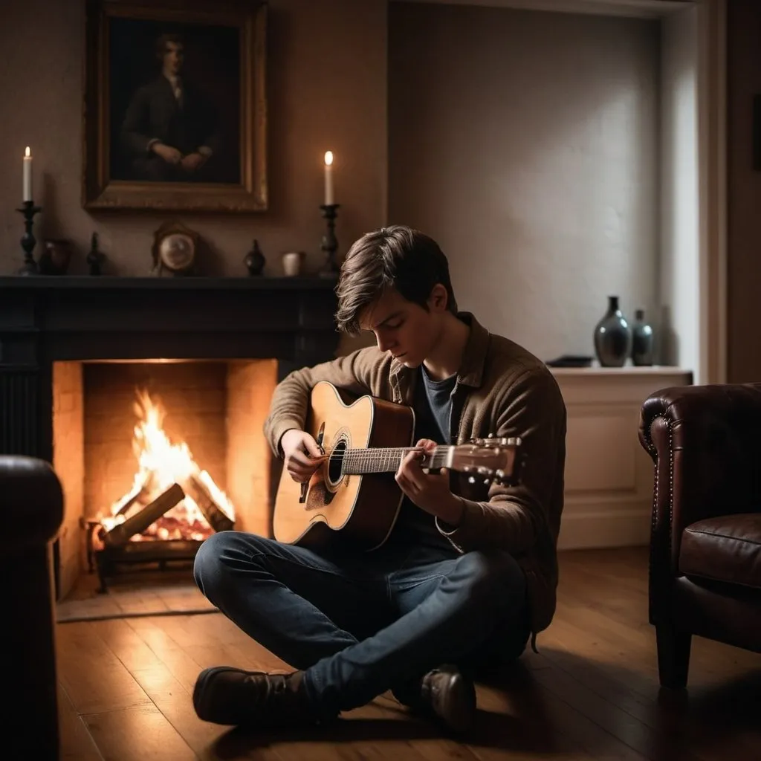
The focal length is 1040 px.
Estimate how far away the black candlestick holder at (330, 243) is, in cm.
346.9
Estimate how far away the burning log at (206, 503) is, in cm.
358.6
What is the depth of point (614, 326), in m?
3.996
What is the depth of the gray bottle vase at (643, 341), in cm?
407.4
